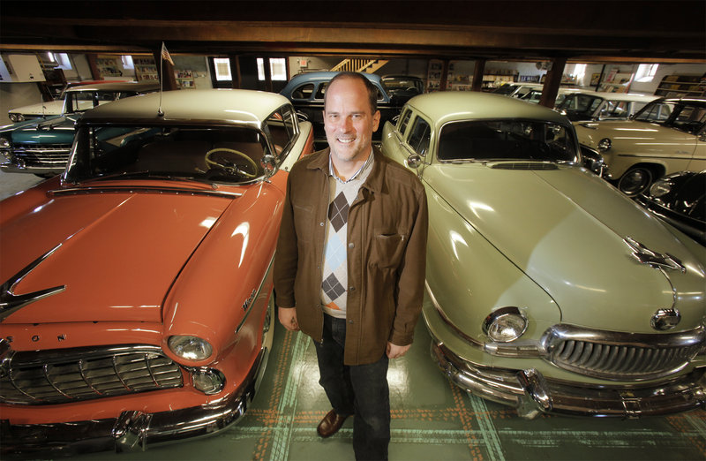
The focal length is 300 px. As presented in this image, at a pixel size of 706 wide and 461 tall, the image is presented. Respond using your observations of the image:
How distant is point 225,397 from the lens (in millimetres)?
1533

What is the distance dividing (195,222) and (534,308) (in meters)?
2.00

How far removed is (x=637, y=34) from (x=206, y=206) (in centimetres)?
321

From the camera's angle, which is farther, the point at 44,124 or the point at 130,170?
the point at 44,124

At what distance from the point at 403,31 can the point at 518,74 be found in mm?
15156

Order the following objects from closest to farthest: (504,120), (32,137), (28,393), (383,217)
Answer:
(383,217), (28,393), (504,120), (32,137)

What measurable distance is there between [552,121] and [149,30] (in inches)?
191

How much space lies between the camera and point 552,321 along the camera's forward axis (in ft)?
5.19

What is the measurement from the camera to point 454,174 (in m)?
2.63

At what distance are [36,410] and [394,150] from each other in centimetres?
364

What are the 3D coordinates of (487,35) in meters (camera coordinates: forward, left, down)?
(3.44, -1.53, -2.22)

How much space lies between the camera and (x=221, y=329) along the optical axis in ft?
4.43

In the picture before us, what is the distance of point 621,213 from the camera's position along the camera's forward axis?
2145 mm

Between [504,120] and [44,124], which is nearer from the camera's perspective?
[504,120]

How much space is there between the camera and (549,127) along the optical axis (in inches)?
119

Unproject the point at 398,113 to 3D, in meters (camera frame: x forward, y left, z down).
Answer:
(7.00, -1.05, -2.71)

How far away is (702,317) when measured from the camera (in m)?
1.62

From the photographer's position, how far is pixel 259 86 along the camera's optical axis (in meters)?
14.1

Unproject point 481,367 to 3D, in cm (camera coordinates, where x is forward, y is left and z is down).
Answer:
(173, -74, 79)

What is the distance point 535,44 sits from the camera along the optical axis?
322cm

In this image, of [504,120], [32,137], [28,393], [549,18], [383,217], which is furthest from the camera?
[32,137]

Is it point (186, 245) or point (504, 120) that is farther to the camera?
point (504, 120)

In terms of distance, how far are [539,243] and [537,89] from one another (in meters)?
8.92
